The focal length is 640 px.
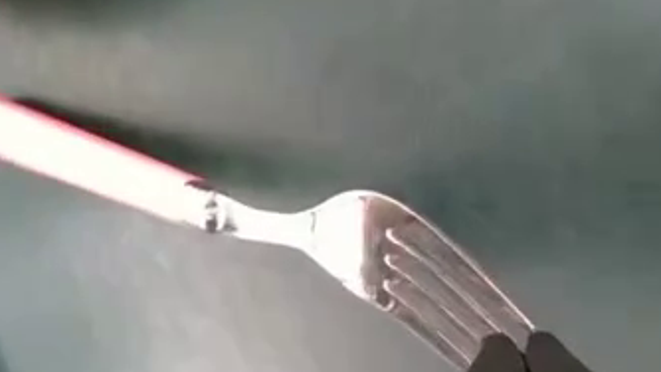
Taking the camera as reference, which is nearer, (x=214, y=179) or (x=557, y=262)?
(x=557, y=262)

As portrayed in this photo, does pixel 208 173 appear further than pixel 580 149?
Yes

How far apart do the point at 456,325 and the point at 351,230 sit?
0.111 feet

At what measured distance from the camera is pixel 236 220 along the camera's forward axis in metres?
0.176

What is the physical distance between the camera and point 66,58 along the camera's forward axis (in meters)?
0.198

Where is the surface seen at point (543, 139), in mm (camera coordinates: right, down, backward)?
(45, -10, -132)

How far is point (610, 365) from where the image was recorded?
131 mm

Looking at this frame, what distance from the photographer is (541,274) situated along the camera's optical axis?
13.7 cm

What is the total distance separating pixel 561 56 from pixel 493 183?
0.099ft

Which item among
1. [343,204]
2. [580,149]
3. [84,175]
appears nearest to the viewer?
[580,149]

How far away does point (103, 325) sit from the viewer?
21.1 centimetres

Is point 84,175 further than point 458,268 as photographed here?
Yes

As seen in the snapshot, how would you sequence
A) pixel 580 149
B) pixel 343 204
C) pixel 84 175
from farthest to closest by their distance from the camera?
1. pixel 84 175
2. pixel 343 204
3. pixel 580 149

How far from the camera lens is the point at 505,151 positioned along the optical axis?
0.137m

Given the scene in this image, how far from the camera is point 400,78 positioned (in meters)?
0.147

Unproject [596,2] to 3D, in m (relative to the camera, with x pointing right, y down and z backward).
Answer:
(0.053, -0.036, -0.123)

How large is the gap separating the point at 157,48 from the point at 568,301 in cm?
12.3

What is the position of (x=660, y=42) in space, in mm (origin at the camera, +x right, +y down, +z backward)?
(64, -28, -118)

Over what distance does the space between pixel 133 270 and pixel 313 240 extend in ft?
0.214

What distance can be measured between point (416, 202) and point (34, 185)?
128mm

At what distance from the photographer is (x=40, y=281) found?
0.222 metres

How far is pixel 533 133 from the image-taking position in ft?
0.436
